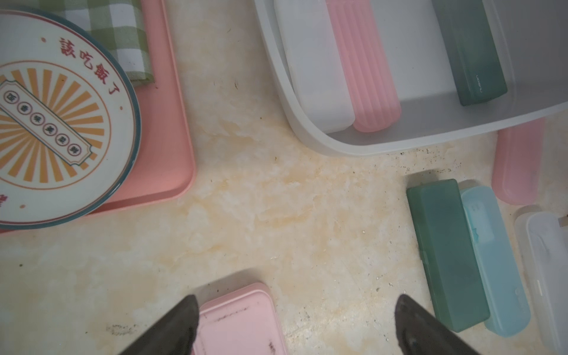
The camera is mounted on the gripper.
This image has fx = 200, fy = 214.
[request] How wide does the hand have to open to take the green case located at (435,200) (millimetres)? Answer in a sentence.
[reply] The width of the green case located at (435,200) is 77 millimetres.
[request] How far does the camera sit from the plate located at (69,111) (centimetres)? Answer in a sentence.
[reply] The depth of the plate located at (69,111) is 21.4 centimetres.
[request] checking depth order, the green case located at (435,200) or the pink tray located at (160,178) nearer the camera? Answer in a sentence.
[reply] Between the green case located at (435,200) and the pink tray located at (160,178), the one that comes first in depth is the pink tray.
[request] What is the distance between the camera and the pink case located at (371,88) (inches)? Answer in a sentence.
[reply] The range from the camera to the pink case located at (371,88) is 11.1 inches.
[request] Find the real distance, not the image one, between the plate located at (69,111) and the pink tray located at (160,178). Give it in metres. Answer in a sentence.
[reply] distance from the plate located at (69,111) to the pink tray located at (160,178) is roughly 0.109 metres
